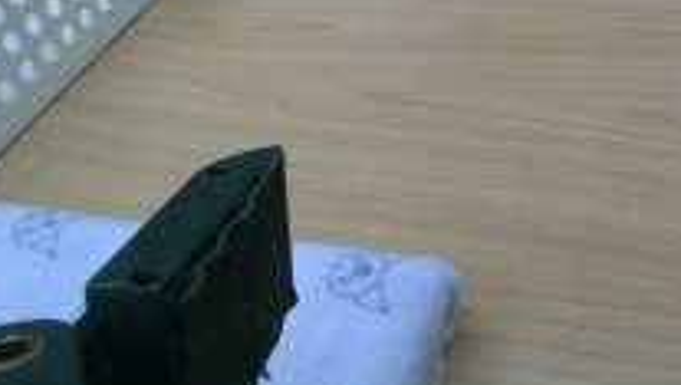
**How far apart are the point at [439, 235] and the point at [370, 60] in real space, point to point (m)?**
0.118

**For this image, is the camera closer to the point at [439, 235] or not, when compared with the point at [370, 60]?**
Yes

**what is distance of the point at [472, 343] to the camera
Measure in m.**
0.221

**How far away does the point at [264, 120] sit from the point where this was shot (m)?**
0.324

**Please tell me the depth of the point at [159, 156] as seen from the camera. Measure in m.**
0.321

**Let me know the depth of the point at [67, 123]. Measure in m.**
0.353

